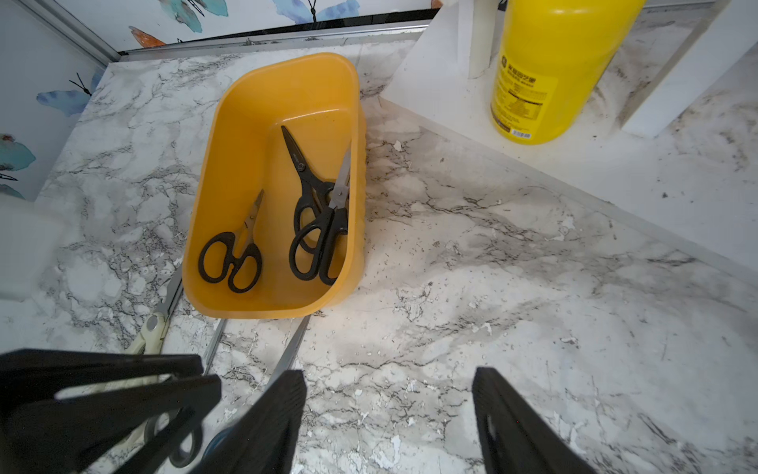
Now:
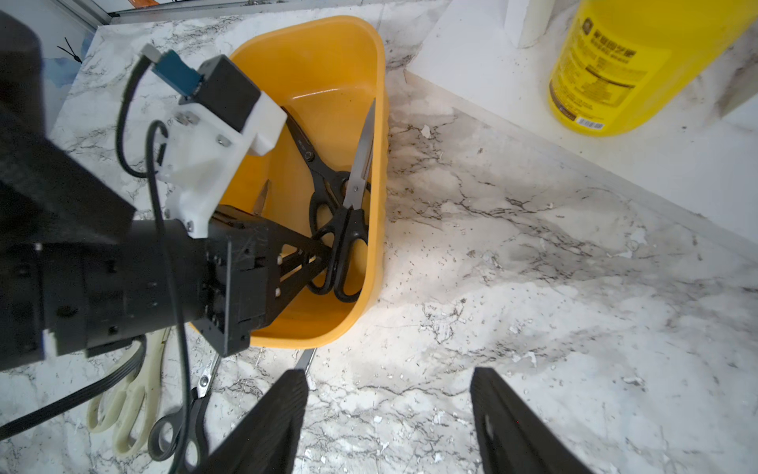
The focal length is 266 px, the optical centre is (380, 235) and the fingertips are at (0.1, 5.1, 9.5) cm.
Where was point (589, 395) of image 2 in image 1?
[535, 355]
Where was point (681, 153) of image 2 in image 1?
[593, 155]
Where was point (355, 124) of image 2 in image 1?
[338, 140]
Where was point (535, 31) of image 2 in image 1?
[480, 66]
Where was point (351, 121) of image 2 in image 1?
[334, 138]
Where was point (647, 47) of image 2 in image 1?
[541, 75]
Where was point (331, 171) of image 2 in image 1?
[317, 180]
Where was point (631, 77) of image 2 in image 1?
[538, 97]
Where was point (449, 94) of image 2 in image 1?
[415, 115]
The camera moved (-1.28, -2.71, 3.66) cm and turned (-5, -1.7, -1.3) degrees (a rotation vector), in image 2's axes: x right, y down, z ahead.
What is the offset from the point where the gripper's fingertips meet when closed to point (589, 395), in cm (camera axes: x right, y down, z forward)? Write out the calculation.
Match in image 1: (535, 355)
Lens distortion: small
Without the rotation = (535, 355) rotated by (5, 1.7, 1.3) degrees = (538, 333)
Disparity in y = 333 - 395 = -62 px
Pixels from centre = 333 - 235 = 98 px
Depth = (focal length * move down - pixels from centre * move ahead) / disparity = (266 * (-2.71) - 98 * 3.66) / (-62) = (-720.86 - 358.68) / (-62) = -1079.54 / (-62) = 17.4 cm
Right of the camera ~ 13.7 cm
Down from the camera ~ 9.8 cm
From the fingertips = (right, down, depth) - fingertips = (13.7, 9.8, 17.4) - (0.1, 5.1, 9.5) = (13.6, 4.7, 7.9) cm
Would the fingertips close on that exact spot? no
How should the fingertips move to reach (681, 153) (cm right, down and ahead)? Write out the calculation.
Match in image 1: (593, 155)
Lens distortion: small
Without the rotation = (593, 155) rotated by (5, 1.7, 1.3) degrees = (615, 132)
Disparity in x = 615 - 681 = -66 px
Pixels from centre = 615 - 380 = 235 px
Depth = (focal length * move right - pixels from centre * move ahead) / disparity = (266 * (-1.28) - 235 * 3.66) / (-66) = (-340.48 - 860.1) / (-66) = -1200.58 / (-66) = 18.2 cm
Right of the camera ~ 20.7 cm
Down from the camera ~ -5.3 cm
From the fingertips = (right, down, depth) - fingertips = (20.7, -5.3, 18.2) - (0.1, 5.1, 9.5) = (20.6, -10.4, 8.7) cm
Would the fingertips close on that exact spot? no
